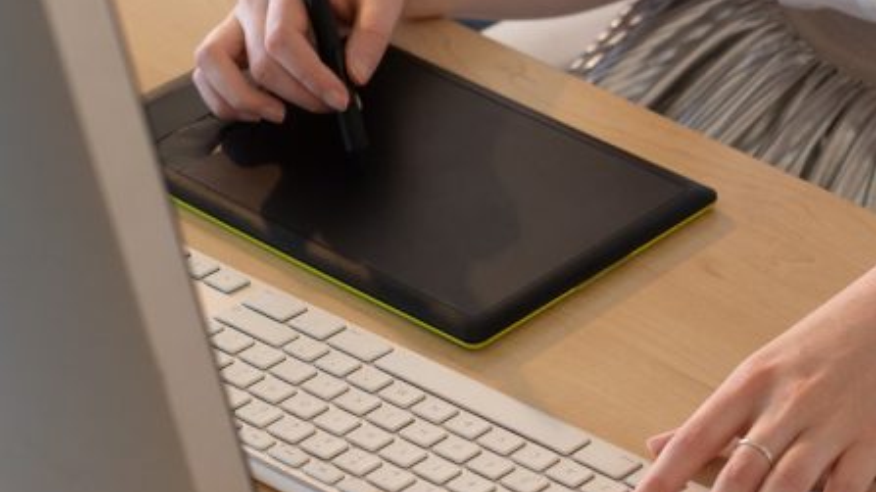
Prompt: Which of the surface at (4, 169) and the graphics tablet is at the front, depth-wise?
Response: the surface at (4, 169)

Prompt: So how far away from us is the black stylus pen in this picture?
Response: about 1.67 m

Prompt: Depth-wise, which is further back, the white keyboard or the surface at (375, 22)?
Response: the surface at (375, 22)

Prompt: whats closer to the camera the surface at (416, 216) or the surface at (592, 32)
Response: the surface at (416, 216)

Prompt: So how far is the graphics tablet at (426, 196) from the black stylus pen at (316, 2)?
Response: about 0.12 m

